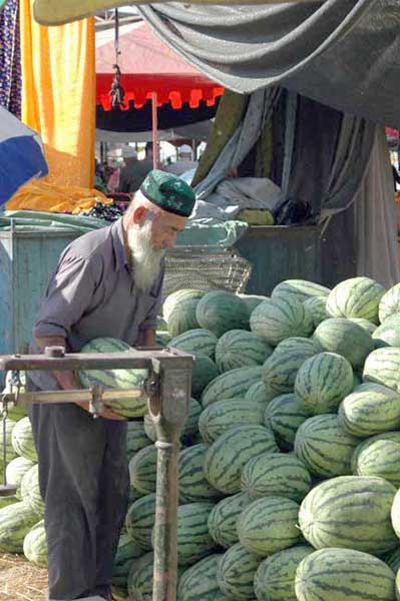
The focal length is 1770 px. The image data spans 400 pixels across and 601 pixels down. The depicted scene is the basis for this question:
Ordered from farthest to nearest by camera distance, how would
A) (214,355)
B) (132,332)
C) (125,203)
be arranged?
(125,203)
(214,355)
(132,332)

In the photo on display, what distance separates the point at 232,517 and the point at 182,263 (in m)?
5.01

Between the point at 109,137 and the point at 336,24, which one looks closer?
the point at 336,24

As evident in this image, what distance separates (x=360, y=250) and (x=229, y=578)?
960 cm

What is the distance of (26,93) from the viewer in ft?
51.4

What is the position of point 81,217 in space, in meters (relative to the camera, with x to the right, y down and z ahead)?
(-0.83, -0.58, 12.35)

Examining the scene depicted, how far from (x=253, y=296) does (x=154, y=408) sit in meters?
4.74

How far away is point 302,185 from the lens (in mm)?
16311

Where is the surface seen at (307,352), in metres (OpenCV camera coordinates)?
(0.49, 0.24, 8.05)

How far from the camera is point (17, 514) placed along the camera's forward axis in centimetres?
876

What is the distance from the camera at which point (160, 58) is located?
19.9m

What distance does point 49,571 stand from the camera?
736cm

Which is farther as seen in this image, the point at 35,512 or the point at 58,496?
the point at 35,512

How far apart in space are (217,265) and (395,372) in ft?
16.1

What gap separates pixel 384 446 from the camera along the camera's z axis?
22.9 feet

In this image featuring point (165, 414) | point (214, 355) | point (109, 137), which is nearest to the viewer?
point (165, 414)

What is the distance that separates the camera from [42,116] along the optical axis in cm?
1552

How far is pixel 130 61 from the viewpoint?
778 inches

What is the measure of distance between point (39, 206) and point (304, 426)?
7204 mm

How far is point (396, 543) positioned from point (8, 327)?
18.0ft

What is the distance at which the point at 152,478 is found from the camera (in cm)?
804

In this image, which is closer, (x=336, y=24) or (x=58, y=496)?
(x=58, y=496)

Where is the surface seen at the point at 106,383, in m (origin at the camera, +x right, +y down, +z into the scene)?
(-0.34, 0.30, 6.46)
